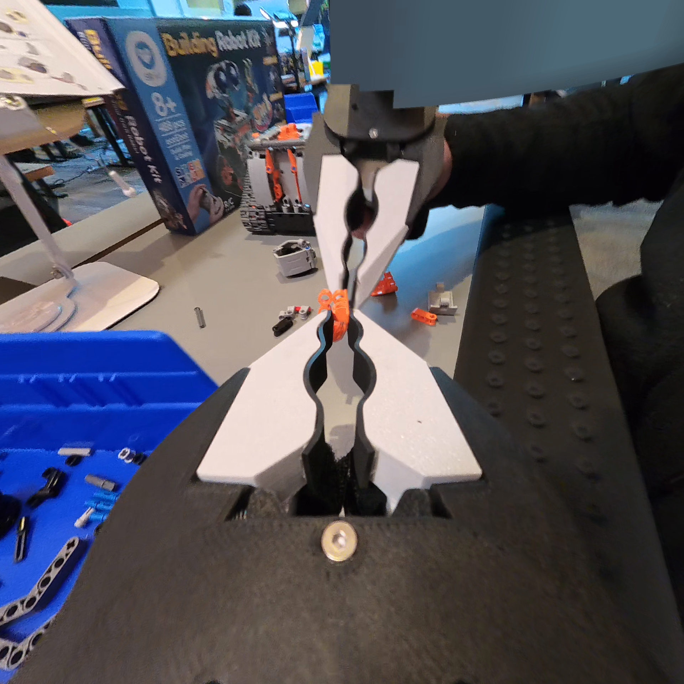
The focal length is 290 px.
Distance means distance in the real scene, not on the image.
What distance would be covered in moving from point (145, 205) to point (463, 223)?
22.92 inches

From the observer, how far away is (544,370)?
0.649ft

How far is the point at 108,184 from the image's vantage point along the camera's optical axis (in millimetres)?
3259

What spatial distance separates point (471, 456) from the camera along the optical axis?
67mm

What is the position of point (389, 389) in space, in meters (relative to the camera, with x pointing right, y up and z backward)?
(0.014, -0.014, -0.086)

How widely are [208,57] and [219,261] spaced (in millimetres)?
275

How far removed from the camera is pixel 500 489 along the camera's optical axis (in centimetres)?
6.1

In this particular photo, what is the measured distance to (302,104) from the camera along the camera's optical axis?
726 mm

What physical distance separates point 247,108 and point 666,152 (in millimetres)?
536

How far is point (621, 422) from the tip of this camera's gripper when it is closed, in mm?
176

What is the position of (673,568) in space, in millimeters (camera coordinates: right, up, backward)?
(153, -104, -132)

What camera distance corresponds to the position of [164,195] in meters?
0.402

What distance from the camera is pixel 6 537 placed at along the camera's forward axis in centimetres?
17.0

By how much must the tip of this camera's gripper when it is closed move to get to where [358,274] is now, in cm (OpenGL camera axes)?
(1.0, 2.7, -2.8)

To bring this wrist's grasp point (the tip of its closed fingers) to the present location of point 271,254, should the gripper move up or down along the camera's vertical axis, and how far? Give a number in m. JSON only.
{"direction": "up", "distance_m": 0.100}

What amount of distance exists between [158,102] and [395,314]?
1.244ft

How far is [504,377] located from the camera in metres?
0.197

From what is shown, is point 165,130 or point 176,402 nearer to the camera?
point 176,402

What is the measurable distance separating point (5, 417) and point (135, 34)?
15.47 inches

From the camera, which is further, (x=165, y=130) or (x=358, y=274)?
(x=165, y=130)

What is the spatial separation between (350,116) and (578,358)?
225 millimetres

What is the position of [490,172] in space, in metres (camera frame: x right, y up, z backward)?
(0.146, 0.168, -0.283)

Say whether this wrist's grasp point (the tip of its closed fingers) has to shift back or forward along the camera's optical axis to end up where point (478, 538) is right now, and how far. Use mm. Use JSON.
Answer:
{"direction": "back", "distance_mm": 102}

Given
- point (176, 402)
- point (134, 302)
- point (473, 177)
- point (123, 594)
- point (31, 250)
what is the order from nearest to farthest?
1. point (123, 594)
2. point (176, 402)
3. point (473, 177)
4. point (134, 302)
5. point (31, 250)

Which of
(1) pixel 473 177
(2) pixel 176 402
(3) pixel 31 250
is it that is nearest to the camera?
(2) pixel 176 402

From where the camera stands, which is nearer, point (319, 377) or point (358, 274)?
point (319, 377)

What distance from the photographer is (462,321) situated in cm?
26.5
